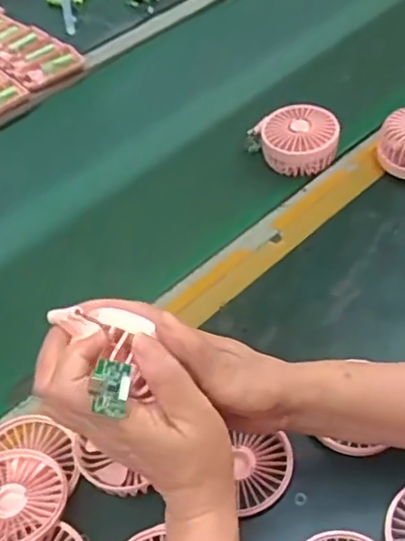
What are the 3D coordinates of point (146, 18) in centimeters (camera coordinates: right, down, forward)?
(-8.1, -37.0, 94.8)

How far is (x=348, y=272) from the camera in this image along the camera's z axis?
0.58 metres

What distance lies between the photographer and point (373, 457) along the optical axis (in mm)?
453

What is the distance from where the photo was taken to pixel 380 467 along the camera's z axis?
1.472 ft

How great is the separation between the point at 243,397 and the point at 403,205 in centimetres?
36.5

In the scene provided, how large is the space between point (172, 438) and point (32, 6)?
909 millimetres

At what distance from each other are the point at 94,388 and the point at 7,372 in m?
0.37

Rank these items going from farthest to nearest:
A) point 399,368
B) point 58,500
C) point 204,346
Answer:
point 58,500, point 399,368, point 204,346

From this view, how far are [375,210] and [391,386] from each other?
0.28m

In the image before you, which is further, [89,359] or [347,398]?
[347,398]

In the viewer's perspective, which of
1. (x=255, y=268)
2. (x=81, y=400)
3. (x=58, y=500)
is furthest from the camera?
(x=255, y=268)

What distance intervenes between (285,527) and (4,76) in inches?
28.38

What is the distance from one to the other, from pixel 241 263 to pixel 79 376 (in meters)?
0.30

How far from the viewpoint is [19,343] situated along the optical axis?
660 millimetres

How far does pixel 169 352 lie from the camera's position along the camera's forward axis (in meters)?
0.34

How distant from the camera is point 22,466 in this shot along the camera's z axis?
0.48m

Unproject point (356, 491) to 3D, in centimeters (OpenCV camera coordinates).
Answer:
(12.4, 17.7, 44.2)

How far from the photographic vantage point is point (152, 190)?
2.569 ft

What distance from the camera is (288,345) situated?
21.08 inches

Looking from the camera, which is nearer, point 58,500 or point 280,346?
point 58,500

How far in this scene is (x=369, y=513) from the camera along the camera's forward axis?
16.97 inches

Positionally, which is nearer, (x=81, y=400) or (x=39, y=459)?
(x=81, y=400)

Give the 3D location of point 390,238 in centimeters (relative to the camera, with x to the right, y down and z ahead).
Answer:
(19.6, -3.2, 60.3)
